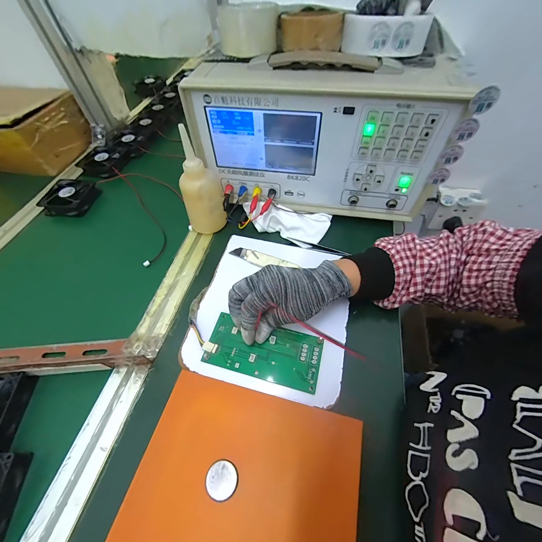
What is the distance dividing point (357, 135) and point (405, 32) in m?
0.121

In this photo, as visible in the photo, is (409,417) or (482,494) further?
(409,417)

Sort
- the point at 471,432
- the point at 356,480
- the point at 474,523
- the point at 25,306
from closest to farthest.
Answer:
the point at 474,523 < the point at 471,432 < the point at 356,480 < the point at 25,306

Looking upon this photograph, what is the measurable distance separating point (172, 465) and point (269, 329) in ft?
0.538

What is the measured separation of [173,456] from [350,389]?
212 millimetres

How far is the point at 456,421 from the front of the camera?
213 millimetres

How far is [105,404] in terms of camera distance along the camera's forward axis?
0.295 metres

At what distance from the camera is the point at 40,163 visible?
52.7 centimetres

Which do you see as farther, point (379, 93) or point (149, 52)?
point (149, 52)

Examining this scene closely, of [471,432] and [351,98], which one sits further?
[351,98]

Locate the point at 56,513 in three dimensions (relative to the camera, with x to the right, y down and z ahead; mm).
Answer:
(-201, 228, 243)

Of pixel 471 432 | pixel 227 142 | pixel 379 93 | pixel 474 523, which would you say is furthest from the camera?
pixel 227 142

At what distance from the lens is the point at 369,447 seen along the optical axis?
28.2cm

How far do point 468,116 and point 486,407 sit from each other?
0.975 feet

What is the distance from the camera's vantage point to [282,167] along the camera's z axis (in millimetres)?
397

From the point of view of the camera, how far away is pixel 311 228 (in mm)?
427

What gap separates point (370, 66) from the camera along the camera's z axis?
32.2 cm

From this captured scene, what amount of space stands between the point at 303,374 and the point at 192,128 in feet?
1.191

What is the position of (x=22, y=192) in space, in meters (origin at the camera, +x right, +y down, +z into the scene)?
(-0.564, -0.178, 0.586)

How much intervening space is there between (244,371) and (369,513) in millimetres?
179

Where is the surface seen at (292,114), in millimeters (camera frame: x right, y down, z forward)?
(27, -203, 334)

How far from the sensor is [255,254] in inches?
15.20

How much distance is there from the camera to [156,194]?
1.689ft
